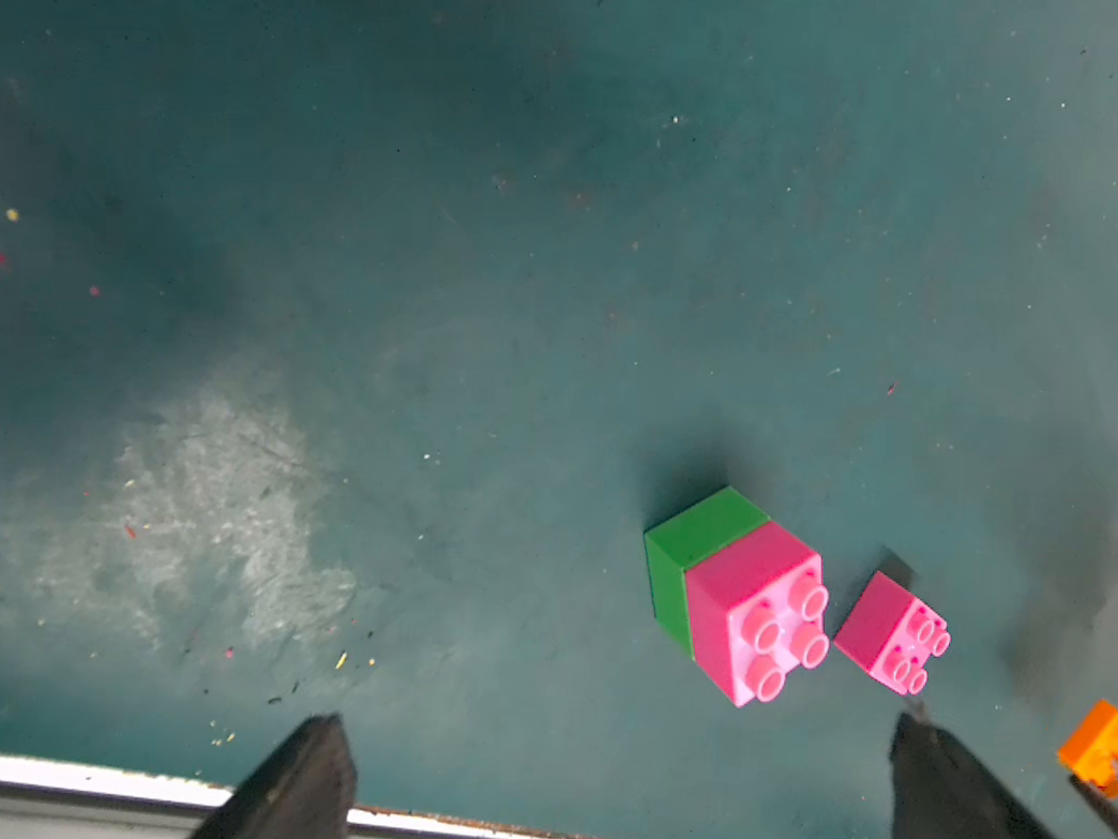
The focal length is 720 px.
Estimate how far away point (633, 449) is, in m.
0.195
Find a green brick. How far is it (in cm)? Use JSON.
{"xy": [683, 541], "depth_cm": 20.0}
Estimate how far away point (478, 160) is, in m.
0.151
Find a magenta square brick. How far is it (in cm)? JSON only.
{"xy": [890, 639], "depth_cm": 26.8}
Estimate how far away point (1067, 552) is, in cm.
37.3
